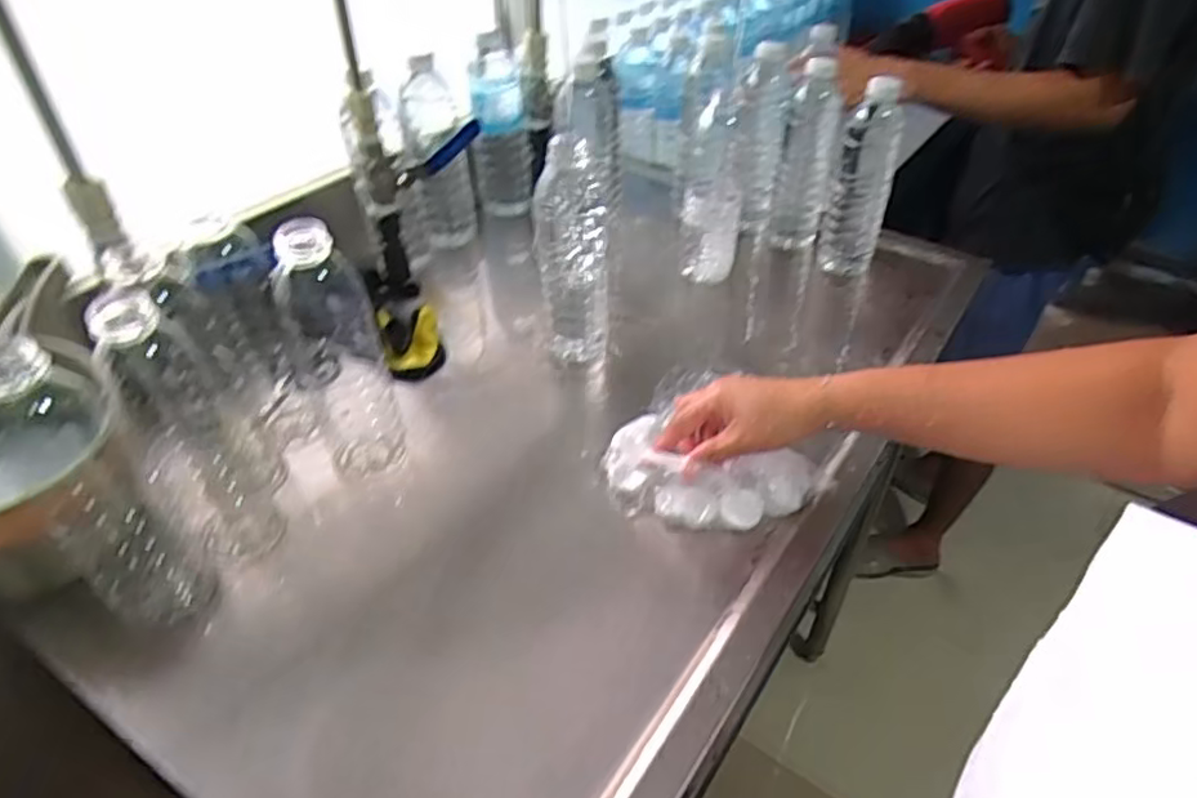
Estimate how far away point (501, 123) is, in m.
0.855
